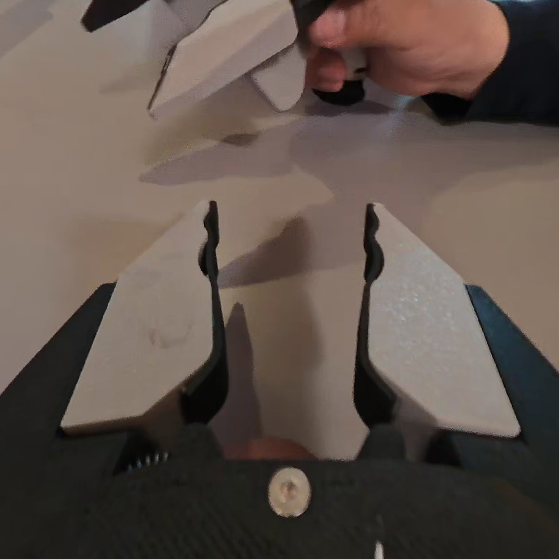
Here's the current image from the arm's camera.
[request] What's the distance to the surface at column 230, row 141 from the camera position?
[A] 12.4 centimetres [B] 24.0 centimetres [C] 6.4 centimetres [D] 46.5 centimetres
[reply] [B] 24.0 centimetres
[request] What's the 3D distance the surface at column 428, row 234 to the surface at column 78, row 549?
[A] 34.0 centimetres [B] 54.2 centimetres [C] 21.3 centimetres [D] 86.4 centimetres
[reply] [C] 21.3 centimetres
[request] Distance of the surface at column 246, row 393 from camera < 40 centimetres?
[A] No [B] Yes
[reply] [B] Yes
